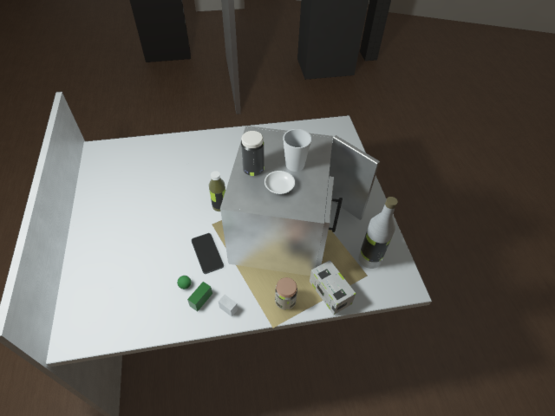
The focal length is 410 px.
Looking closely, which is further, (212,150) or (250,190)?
(212,150)

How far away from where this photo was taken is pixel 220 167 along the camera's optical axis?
158.5 centimetres

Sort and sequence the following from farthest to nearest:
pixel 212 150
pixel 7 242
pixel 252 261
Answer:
pixel 7 242, pixel 212 150, pixel 252 261

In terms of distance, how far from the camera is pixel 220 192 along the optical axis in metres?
1.374

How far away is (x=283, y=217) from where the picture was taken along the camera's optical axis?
1.081 metres

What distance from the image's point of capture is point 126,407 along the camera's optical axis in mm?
1682

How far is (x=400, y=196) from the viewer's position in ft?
7.979

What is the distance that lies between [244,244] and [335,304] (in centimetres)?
31.5

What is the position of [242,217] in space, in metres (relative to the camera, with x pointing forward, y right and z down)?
(1.104, -0.096, 0.025)

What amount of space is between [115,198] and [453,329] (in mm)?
1612

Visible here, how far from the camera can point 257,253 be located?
1239 mm

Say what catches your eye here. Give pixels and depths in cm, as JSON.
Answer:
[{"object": "jar", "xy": [252, 152], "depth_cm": 109.3}, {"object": "box", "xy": [332, 287], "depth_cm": 119.1}, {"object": "bottle", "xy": [378, 236], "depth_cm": 117.8}]

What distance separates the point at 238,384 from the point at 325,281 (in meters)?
0.830

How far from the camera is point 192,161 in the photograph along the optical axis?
1.602 metres

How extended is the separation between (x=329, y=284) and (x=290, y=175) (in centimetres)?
34.1

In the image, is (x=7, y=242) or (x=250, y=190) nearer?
(x=250, y=190)

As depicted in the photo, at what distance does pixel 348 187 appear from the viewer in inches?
54.21

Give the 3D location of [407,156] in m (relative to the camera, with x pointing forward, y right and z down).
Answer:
(2.646, 0.845, -0.336)
